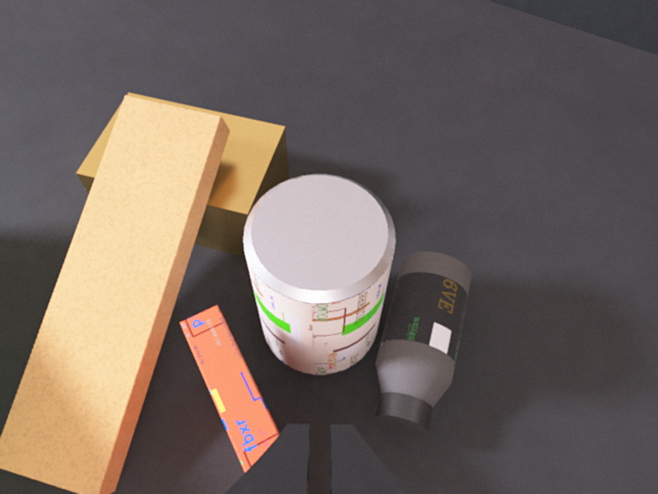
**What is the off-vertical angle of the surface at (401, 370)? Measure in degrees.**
57 degrees

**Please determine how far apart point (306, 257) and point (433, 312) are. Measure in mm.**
96mm

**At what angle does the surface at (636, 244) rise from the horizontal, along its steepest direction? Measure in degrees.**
0 degrees

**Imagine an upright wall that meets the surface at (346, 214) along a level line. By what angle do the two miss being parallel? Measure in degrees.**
90 degrees

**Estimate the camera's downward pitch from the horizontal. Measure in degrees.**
59 degrees

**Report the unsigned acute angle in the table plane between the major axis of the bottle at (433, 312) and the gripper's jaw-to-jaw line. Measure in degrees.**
74 degrees

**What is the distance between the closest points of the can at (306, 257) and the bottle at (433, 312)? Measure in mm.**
4mm

